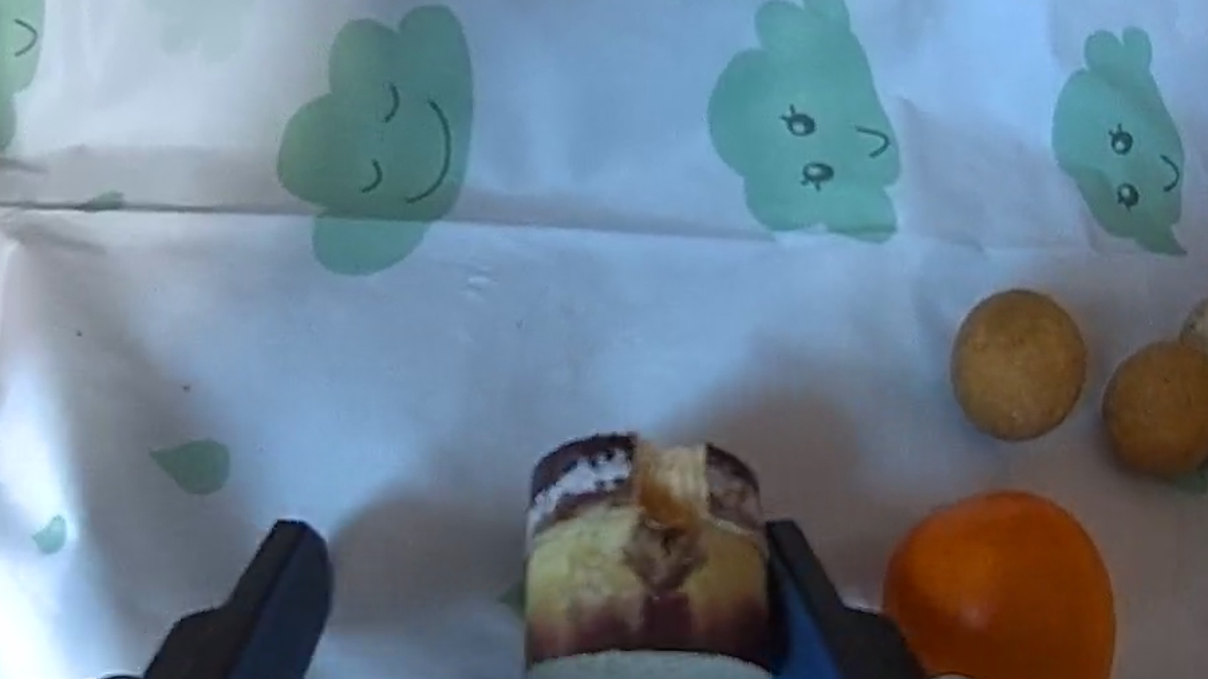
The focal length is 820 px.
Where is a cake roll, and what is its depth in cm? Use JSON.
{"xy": [644, 568], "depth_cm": 9.3}
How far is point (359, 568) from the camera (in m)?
0.120
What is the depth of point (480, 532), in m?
0.125
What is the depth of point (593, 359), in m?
0.147
